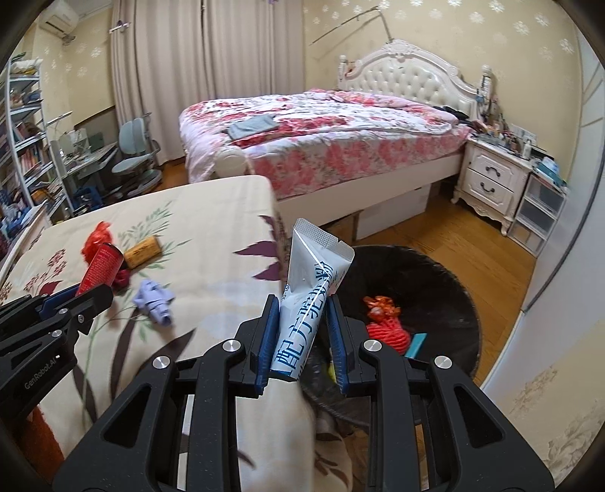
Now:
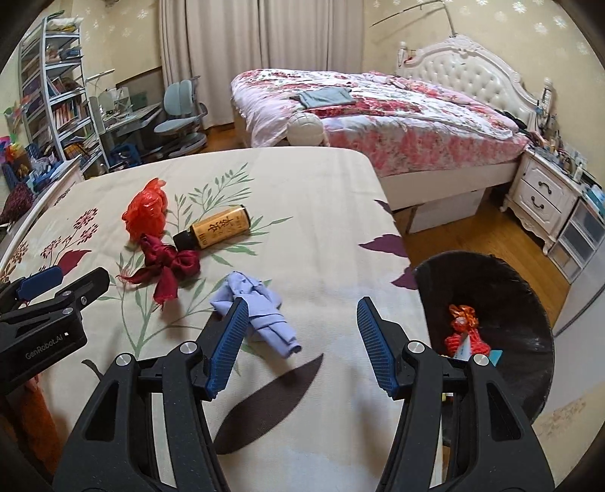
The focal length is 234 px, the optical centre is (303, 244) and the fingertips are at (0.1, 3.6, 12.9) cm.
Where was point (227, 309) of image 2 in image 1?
[142, 304]
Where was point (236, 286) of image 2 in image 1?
[144, 288]
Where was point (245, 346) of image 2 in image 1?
[150, 326]
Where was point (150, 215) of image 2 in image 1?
[99, 249]
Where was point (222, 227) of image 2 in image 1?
[142, 252]
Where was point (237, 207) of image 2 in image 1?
[153, 237]
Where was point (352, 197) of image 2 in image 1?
[242, 216]
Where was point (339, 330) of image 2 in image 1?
[209, 312]
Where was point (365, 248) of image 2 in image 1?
[238, 254]
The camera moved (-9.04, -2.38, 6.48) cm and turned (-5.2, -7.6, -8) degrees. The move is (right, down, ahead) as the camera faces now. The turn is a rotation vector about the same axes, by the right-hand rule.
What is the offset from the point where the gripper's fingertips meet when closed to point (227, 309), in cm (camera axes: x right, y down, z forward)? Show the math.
Same point in image 1: (142, 304)
Lens distortion: too large to triangulate
Depth by eye ≈ 14.2 cm
Right of the camera ≈ -4.9 cm
Down from the camera ≈ 4.2 cm
From the fingertips = (right, down, depth) - fingertips = (-4.9, 4.2, 14.2) - (0.1, 3.6, 12.9) = (-5.0, 0.6, 1.3) cm
Would closing now pinch that exact spot? no
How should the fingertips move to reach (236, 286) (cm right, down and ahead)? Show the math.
Same point in image 1: (144, 288)
Lens distortion: too large to triangulate
Depth by eye ≈ 14.7 cm
Right of the camera ≈ -4.4 cm
Down from the camera ≈ 2.8 cm
From the fingertips = (right, down, depth) - fingertips = (-4.4, 2.8, 14.7) - (0.1, 3.6, 12.9) = (-4.5, -0.8, 1.8) cm
Would closing now pinch that exact spot? no
